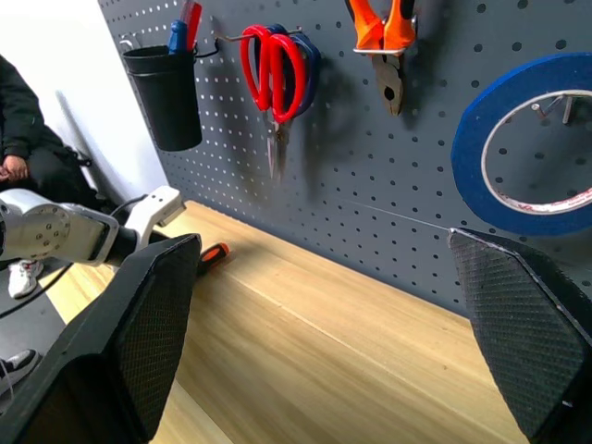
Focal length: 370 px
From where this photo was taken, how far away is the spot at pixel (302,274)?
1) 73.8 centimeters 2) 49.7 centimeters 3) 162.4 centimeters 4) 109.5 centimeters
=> 2
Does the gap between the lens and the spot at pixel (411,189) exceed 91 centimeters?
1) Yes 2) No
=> 2
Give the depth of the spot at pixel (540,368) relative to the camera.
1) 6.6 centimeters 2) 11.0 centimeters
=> 1
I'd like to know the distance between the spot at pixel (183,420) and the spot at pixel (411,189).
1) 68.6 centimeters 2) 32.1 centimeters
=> 2
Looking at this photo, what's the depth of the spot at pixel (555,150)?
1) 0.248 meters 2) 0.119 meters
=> 1
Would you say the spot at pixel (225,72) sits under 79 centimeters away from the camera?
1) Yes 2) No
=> 1
